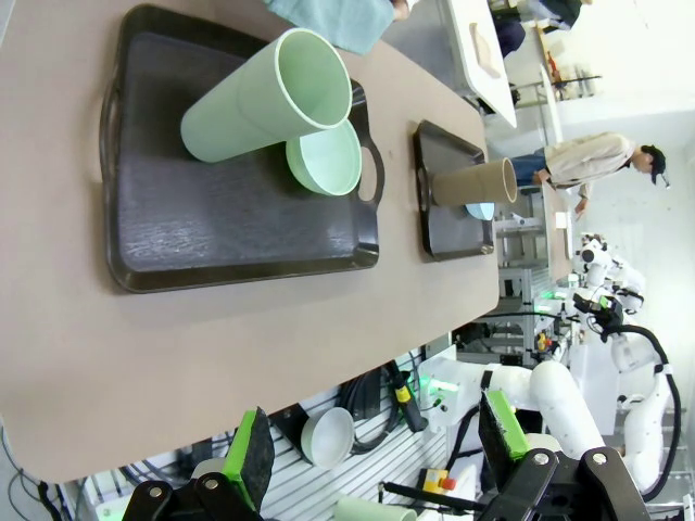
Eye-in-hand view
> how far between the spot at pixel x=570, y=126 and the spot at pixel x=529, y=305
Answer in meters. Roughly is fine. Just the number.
2.6
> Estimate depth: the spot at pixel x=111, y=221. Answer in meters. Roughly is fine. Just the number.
0.3
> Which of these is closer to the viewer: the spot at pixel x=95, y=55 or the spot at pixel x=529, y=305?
spot at pixel x=95, y=55
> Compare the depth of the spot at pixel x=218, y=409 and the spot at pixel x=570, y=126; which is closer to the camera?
spot at pixel x=218, y=409
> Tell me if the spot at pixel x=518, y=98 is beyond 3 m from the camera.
Yes.
